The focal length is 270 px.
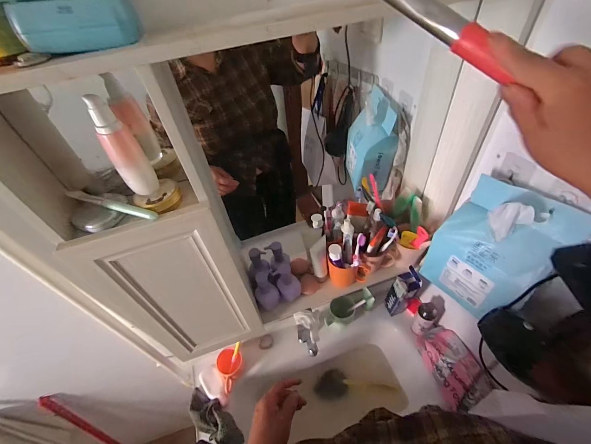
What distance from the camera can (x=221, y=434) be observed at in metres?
0.762

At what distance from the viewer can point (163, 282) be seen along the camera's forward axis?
51.0cm

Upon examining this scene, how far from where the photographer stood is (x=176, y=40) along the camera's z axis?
11.97 inches

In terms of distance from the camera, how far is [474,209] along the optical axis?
0.516 metres

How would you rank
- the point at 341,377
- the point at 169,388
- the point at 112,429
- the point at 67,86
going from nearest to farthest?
the point at 67,86
the point at 341,377
the point at 112,429
the point at 169,388

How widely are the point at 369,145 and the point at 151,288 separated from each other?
0.650 m

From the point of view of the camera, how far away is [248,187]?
3.272ft

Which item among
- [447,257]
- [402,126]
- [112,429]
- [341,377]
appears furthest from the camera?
[112,429]

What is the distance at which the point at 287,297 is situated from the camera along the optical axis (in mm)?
749

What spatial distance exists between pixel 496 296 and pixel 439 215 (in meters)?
0.239

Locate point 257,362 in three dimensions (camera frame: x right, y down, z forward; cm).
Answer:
(-13.1, 48.0, 93.1)

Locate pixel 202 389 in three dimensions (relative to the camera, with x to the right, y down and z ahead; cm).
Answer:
(-29.2, 52.5, 85.7)

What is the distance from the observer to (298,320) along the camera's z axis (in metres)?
0.786

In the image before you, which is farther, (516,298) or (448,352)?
(448,352)

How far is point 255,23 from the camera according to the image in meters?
0.310

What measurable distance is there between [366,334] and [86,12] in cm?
104.1

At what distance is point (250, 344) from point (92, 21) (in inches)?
35.63

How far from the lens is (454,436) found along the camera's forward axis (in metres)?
0.252

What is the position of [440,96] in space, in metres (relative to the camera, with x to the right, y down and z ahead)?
(0.307, -0.264, 0.576)

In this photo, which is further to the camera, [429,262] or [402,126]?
[402,126]

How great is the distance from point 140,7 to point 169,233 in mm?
292

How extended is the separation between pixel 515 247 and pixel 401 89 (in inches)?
18.75

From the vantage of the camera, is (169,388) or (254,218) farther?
(169,388)
